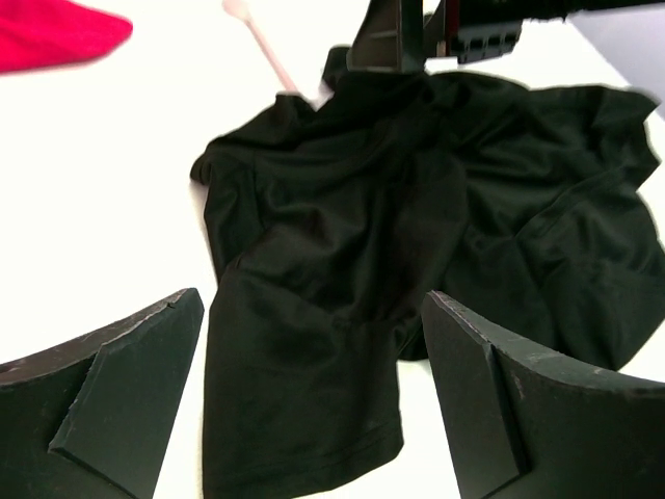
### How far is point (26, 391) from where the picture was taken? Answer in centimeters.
roughly 7 centimetres

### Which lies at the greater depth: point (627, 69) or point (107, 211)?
point (627, 69)

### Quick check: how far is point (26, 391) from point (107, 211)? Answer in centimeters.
roughly 26 centimetres

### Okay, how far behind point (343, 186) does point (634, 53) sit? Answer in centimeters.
roughly 26 centimetres

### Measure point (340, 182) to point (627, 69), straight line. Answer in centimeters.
roughly 56 centimetres

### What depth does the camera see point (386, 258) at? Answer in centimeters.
roughly 31 centimetres

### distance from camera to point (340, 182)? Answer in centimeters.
roughly 34 centimetres

